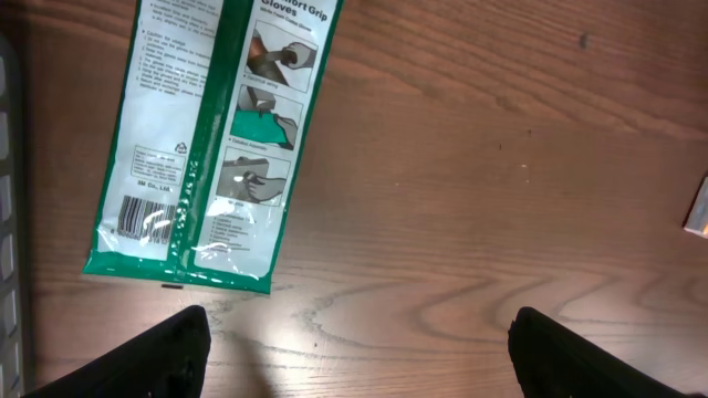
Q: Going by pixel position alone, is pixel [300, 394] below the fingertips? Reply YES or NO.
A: YES
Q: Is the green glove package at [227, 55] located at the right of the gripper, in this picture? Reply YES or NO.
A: NO
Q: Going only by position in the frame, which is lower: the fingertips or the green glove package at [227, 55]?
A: the fingertips
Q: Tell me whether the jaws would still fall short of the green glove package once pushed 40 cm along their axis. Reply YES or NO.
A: NO
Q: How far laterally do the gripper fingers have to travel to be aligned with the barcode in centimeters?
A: 15.6 cm left
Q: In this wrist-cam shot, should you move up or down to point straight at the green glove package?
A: up
